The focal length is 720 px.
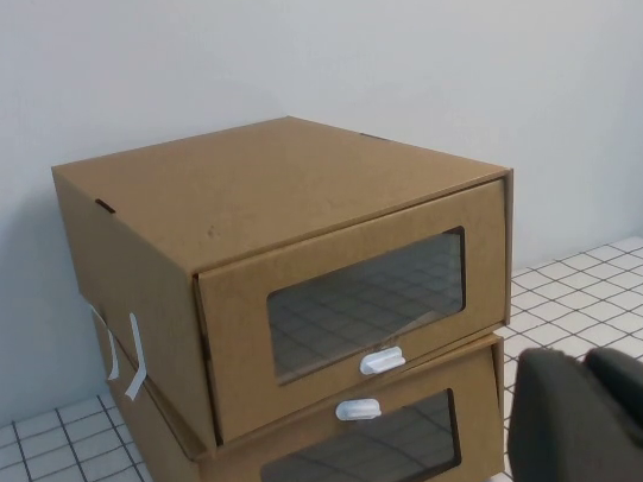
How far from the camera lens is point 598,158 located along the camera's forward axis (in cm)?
106.1

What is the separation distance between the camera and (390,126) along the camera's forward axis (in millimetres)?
882

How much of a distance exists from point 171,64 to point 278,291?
0.353m

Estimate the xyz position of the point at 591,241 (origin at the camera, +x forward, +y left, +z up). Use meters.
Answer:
(1.108, -0.404, -0.001)

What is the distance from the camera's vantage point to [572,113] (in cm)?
101.2

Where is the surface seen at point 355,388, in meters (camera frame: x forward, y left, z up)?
(0.535, -0.026, -0.110)

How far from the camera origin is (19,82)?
2.191ft

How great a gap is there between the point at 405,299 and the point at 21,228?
15.78 inches

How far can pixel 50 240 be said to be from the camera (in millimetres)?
727

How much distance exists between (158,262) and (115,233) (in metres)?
0.089

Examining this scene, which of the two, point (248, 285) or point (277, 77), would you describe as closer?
point (248, 285)

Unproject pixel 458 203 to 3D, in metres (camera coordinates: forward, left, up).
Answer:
(0.542, -0.102, 0.028)

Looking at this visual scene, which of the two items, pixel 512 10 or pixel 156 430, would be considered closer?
pixel 156 430

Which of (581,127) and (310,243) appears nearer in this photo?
(310,243)

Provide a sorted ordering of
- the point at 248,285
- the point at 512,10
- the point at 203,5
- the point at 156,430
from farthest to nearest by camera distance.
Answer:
the point at 512,10
the point at 203,5
the point at 156,430
the point at 248,285

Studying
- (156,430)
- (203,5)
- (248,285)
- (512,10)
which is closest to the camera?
(248,285)

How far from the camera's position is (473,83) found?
3.017 ft

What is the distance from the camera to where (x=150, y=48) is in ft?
2.346

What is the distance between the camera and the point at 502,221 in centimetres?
57.4

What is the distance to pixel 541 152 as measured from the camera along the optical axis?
3.306 ft

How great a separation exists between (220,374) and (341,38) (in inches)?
18.97

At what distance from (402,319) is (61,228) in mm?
378

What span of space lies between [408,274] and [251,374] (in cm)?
14.6
